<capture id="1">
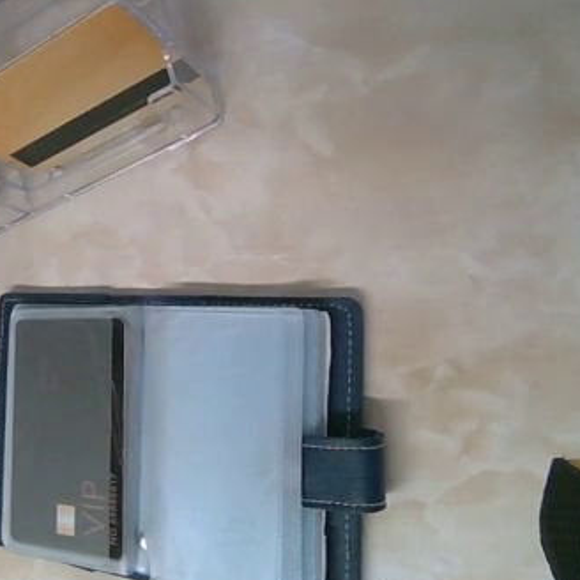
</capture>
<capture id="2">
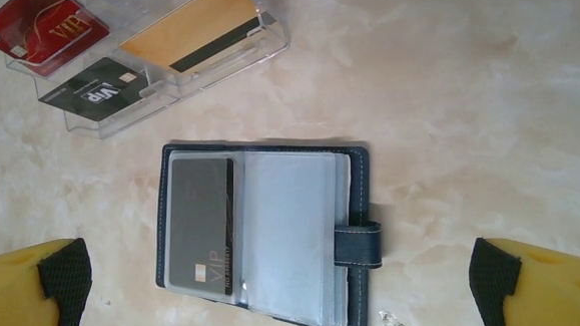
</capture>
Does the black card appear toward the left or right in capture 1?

Left.

